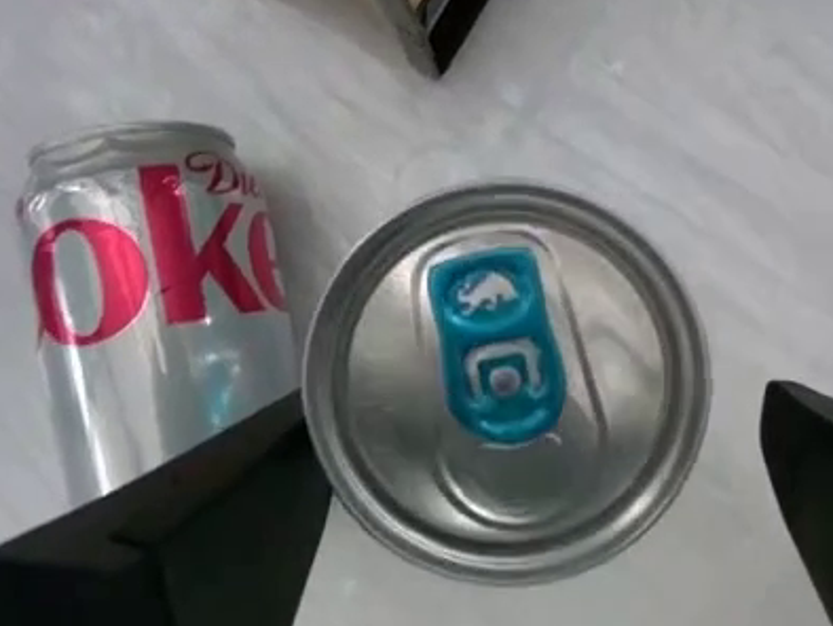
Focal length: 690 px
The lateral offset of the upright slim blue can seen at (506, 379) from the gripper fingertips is 0.9 cm left.
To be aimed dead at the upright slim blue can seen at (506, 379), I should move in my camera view up.
